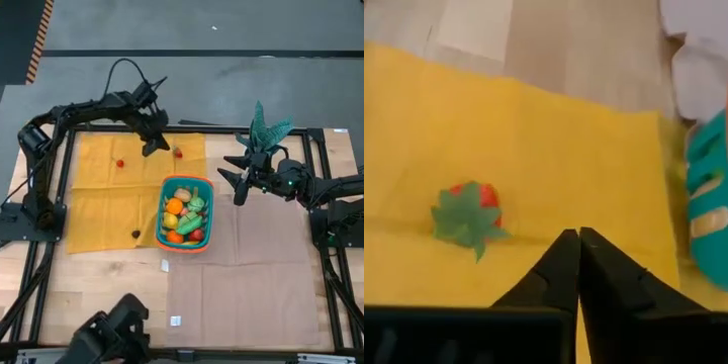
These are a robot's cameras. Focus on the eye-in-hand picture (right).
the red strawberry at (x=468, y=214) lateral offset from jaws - 5.0 centimetres to the left
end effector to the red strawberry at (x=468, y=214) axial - 5.8 centimetres
